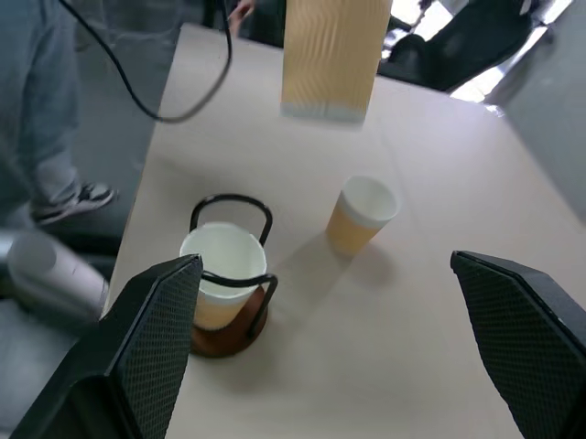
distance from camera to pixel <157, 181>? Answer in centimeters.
That's 45.6 cm.

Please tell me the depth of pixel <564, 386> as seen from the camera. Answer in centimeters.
Roughly 6.2 cm from the viewpoint.

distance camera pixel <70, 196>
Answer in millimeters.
Its depth is about 1100 mm.

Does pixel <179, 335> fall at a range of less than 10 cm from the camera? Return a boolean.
true

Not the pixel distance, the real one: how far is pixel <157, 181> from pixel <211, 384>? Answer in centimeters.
I get 25.4 cm.

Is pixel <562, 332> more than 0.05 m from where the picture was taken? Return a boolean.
true

